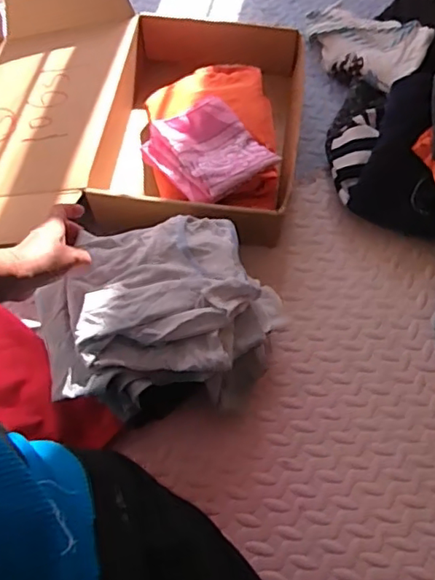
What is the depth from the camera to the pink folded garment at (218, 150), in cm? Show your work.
Edges: (154, 120), (230, 195)
Physical size across the view ≈ 14.8 cm
Size in pixels = √((230 - 154)² + (195 - 120)²) = 107 px
Focal length ≈ 560 px
Distance = focal length × physical size / size in pixels = 560 × 14.8 / 107 = 77.5 cm
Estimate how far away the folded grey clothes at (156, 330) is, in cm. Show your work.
Edges: (37, 317), (281, 317)
Physical size across the view ≈ 28.5 cm
Size in pixels = 281 - 37 = 244 px
Distance = focal length × physical size / size in pixels = 560 × 28.5 / 244 = 65.4 cm
